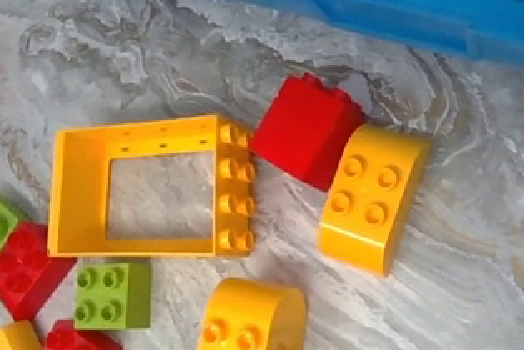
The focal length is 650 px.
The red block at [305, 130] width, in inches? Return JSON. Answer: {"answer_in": 1.4}
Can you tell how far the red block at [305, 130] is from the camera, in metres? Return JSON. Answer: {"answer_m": 0.280}
